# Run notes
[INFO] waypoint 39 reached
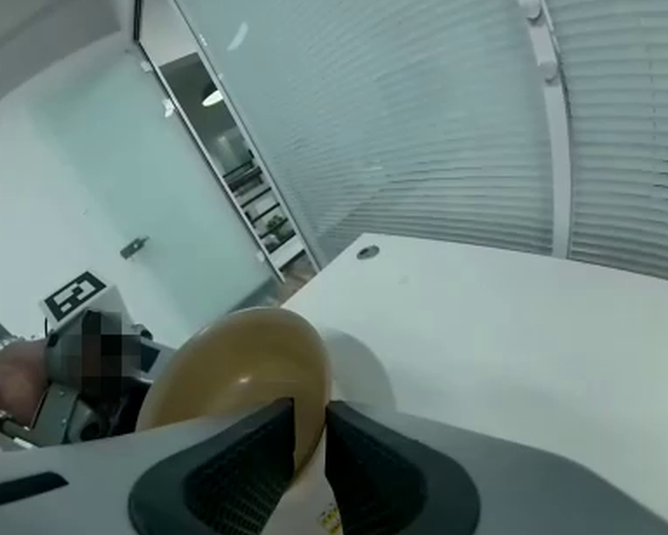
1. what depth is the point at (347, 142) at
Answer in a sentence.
The distance from the camera to the point at (347, 142) is 75.2cm.
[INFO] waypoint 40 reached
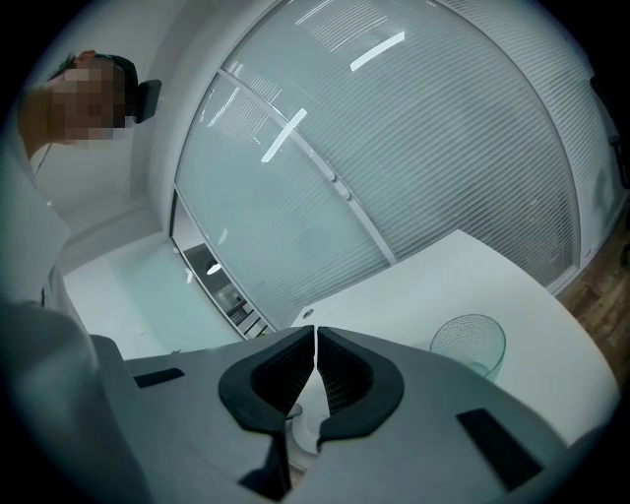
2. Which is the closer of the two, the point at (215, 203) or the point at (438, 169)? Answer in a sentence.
In the depth comparison of the point at (215, 203) and the point at (438, 169), the closer one is the point at (438, 169).
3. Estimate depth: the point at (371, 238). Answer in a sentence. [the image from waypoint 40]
The estimated depth of the point at (371, 238) from the camera is 62.3cm.
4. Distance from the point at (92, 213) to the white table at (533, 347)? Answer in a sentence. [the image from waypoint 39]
The Euclidean distance from the white table at (533, 347) to the point at (92, 213) measures 222.0cm.
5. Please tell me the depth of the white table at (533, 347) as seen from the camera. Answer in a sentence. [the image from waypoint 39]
The white table at (533, 347) has a depth from the camera of 33.0cm.
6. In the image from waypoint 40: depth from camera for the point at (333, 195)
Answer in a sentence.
The estimated depth of the point at (333, 195) from the camera is 62.5cm.
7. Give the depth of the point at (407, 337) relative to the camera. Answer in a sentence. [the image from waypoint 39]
From where the picture was taken, the point at (407, 337) is about 44.6cm away.
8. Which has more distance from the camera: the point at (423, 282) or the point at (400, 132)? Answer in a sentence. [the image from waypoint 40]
Out of the point at (400, 132) and the point at (423, 282), the one further from the camera is the point at (400, 132).
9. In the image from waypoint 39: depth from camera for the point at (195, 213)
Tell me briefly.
Measured from the camera, the point at (195, 213) is 176.3cm away.
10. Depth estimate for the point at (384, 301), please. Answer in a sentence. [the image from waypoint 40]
Seen from the camera, the point at (384, 301) lies at a depth of 39.7cm.
